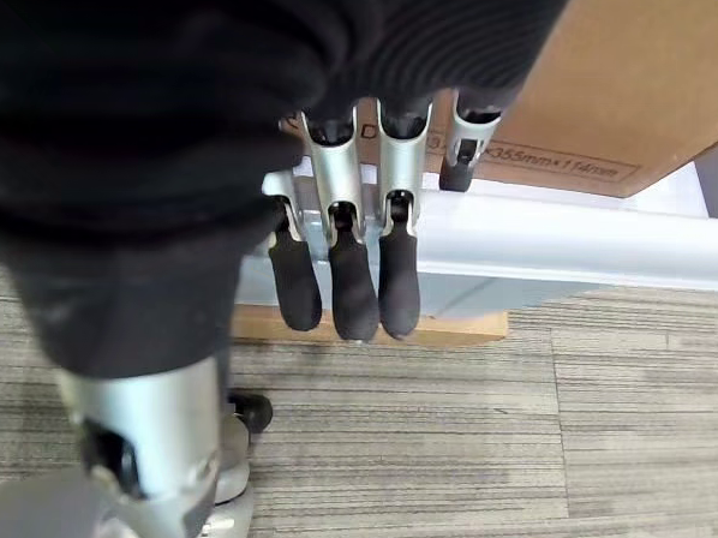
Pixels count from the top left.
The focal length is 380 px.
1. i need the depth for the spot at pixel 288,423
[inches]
Its depth is about 21.5 in.
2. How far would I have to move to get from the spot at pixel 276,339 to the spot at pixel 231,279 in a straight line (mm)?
Just about 519 mm.
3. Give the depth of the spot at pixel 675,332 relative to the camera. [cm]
The camera is 75.7 cm from the spot at pixel 675,332.
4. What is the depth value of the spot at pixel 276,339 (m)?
Depth: 0.564 m.
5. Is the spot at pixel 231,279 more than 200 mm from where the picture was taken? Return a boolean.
false
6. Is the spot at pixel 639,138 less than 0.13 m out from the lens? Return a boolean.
false
